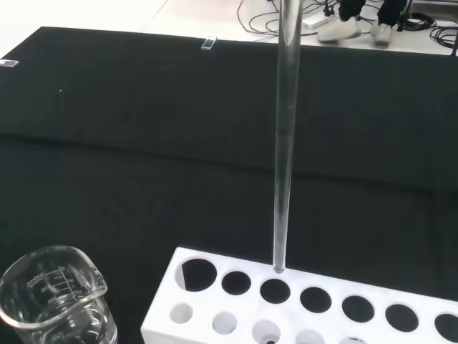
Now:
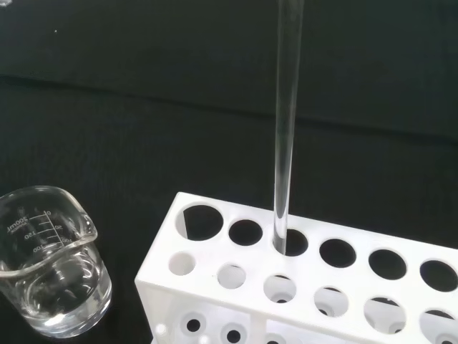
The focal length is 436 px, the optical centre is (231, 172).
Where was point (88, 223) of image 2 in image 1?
[99, 278]
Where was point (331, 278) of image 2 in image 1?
[310, 322]
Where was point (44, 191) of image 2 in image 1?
[60, 250]
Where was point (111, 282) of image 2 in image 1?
[117, 327]
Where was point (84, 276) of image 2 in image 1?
[92, 323]
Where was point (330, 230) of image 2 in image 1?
[310, 279]
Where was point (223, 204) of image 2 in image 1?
[217, 258]
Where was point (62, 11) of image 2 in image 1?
[67, 71]
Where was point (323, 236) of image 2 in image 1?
[303, 284]
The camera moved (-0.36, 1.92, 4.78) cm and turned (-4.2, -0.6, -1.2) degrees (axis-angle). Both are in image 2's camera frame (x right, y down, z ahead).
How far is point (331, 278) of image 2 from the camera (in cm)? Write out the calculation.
Same point in image 1: (310, 322)
Lens distortion: small
Corrected for the turn = (310, 322) rotated by (4.2, 0.6, 1.2) degrees = (310, 289)
Shift in x = 310 - 331 = -21 px
Pixels from centre = 310 - 231 = 79 px
Depth = (focal length × move right - pixels from centre × move ahead) / shift = (436 × (-0.36) - 79 × 4.78) / (-21) = (-156.96 - 377.62) / (-21) = -534.58 / (-21) = 25.5 cm
